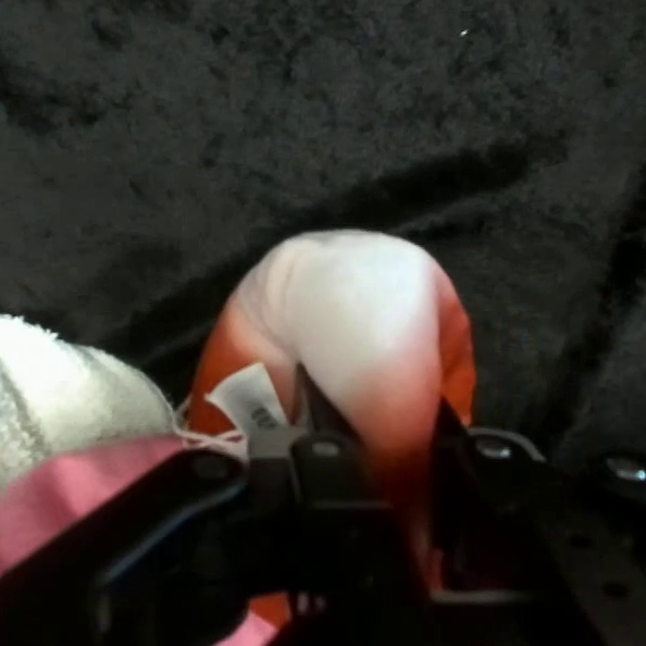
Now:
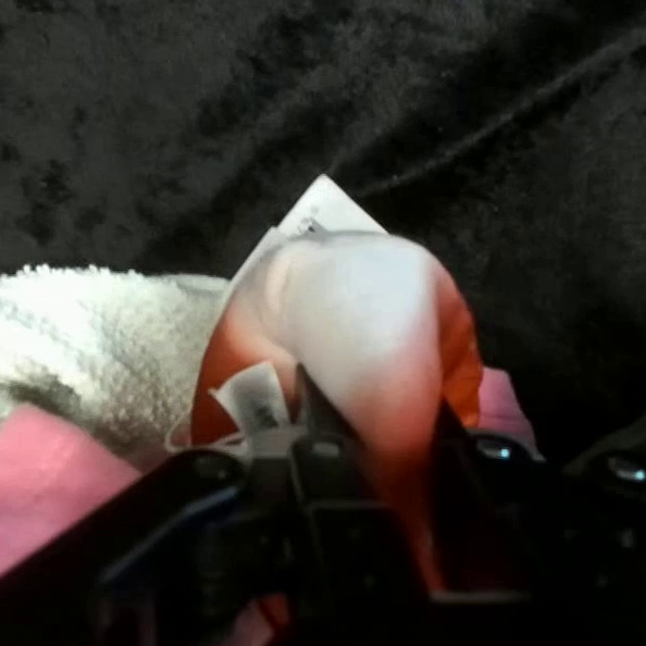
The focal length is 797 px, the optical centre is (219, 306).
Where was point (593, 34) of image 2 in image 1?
[400, 208]
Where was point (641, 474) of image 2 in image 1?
on the gripper
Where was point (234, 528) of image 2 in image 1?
on the gripper
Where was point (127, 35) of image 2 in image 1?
[32, 140]
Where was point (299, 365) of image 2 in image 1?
moved
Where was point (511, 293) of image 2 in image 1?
hidden
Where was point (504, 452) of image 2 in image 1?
on the gripper
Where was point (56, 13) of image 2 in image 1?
out of view
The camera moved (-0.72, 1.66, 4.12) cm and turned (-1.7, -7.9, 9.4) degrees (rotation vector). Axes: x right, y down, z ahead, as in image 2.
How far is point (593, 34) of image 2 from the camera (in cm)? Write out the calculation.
Same point in image 1: (400, 208)
Lens distortion: small
Without the rotation = (400, 208) rotated by (1.7, 7.9, -9.4) degrees = (499, 141)
Disparity in y = 141 - 34 = 107 px
Pixels from centre = 141 - 306 = -165 px
Depth = (focal length · move down - pixels from centre · move ahead) / disparity = (797 · 1.66 - (-165) · 4.12) / 107 = (1323.02 - (-679.8)) / 107 = 2002.82 / 107 = 18.7 cm
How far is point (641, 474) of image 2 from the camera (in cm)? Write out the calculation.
Same point in image 1: it moves with the camera, so can't triangulate
Depth by eye ≈ 11.9 cm
